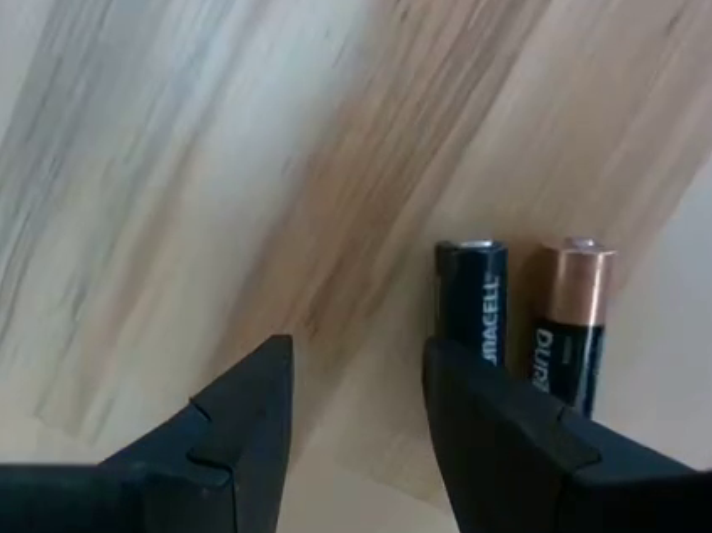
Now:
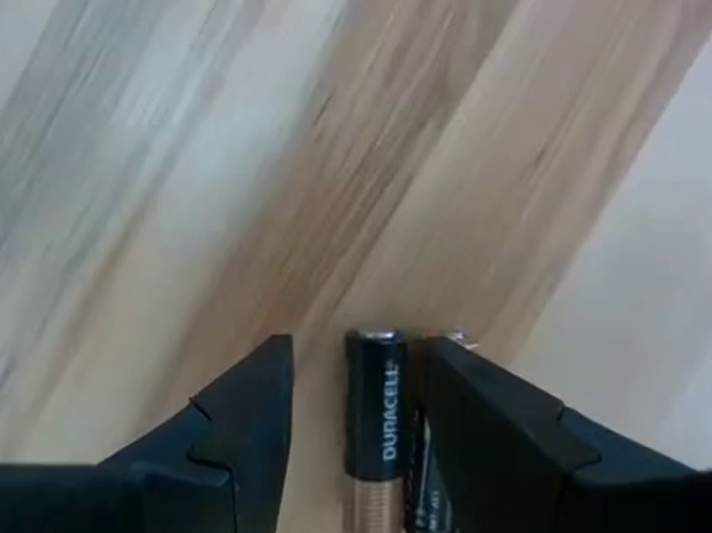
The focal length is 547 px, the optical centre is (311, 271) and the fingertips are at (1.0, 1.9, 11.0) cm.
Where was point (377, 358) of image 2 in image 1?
[474, 269]
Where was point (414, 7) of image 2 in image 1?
out of view
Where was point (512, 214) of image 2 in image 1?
[638, 93]
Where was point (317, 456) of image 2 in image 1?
[404, 365]
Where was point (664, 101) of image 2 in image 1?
out of view
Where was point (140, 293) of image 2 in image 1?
[211, 207]
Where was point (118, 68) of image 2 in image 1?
out of view
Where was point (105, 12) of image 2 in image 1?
out of view
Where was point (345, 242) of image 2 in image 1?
[438, 140]
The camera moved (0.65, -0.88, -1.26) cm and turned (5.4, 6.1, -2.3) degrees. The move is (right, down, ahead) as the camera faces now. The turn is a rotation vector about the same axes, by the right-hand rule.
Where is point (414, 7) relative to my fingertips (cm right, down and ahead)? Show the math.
Match in image 1: out of view, so can't triangulate
Depth by eye ≈ 12.2 cm
Right of the camera = (x − centre x) × depth / focal length = (414 − 311) × 12.2 / 547 = 2.3 cm
Down from the camera = (y − centre y) × depth / focal length = (7 − 271) × 12.2 / 547 = -5.9 cm
Offset = (right, down, depth) − fingertips = (2.3, -5.9, 12.2) − (1.0, 1.9, 11.0) = (1.3, -7.8, 1.2) cm
Would the fingertips close on that exact spot? no
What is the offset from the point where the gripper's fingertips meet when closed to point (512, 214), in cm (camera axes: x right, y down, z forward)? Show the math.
Match in image 1: (638, 93)
Lens distortion: small
Corrected for the turn = (638, 93) rotated by (-5.4, -6.1, 2.3) degrees = (562, 167)
Shift in x = 562 − 512 = 50 px
Pixels from centre = 562 − 311 = 251 px
Depth = (focal length × move right − pixels from centre × move ahead) / shift = (547 × 0.65 − 251 × (-1.26)) / 50 = (355.55 − (-316.26)) / 50 = 671.81 / 50 = 13.4 cm
Right of the camera = (x − centre x) × depth / focal length = (512 − 311) × 13.4 / 547 = 4.9 cm
Down from the camera = (y − centre y) × depth / focal length = (214 − 271) × 13.4 / 547 = -1.4 cm
Offset = (right, down, depth) − fingertips = (4.9, -1.4, 13.4) − (1.0, 1.9, 11.0) = (3.9, -3.3, 2.4) cm
Would the fingertips close on that exact spot? no
